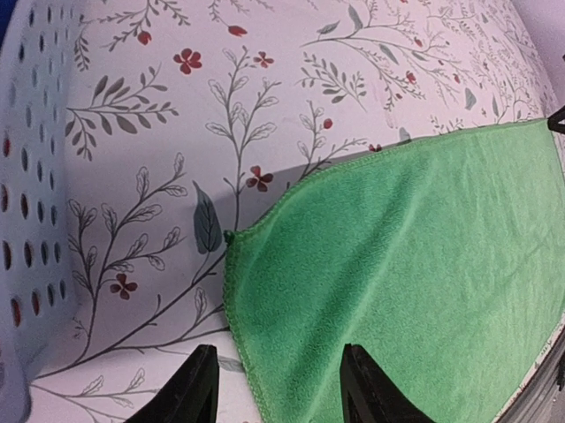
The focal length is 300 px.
Prompt: whether point (528, 263) is farther from the viewer than point (53, 337)
Answer yes or no.
Response: Yes.

Prompt: Find the distance between point (347, 325) and the camera.
Response: 16.4 cm.

Prompt: What's the distance between point (103, 227) and point (128, 253)?
Response: 1.7 cm.

